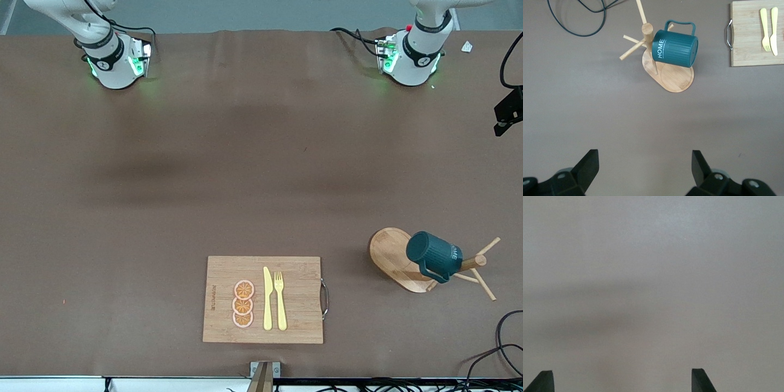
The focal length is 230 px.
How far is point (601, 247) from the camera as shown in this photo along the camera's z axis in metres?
0.607

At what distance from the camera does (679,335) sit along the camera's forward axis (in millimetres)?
665

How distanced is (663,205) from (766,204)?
260 mm

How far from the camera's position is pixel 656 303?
2.112 ft

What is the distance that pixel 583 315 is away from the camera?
0.642m

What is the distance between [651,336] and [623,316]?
0.322 ft

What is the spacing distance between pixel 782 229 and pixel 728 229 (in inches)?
5.46

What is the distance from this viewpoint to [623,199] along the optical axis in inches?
23.01

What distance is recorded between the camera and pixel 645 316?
2.132ft

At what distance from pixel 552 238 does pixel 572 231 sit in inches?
2.29

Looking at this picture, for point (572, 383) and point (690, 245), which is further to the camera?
point (572, 383)

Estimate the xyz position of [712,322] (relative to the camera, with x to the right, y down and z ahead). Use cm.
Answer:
(16.2, 7.8, 66.1)

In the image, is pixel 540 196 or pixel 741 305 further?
pixel 741 305

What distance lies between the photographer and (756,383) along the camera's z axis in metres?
0.704

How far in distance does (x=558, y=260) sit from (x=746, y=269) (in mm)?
502

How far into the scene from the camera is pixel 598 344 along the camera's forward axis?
661mm

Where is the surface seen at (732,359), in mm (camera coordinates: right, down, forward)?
(226, 187, 686)

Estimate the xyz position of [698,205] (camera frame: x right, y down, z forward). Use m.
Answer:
(0.114, -0.224, 0.596)

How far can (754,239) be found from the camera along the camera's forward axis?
0.619m

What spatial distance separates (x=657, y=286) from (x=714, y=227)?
0.213 m

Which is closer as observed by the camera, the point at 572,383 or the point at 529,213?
the point at 529,213
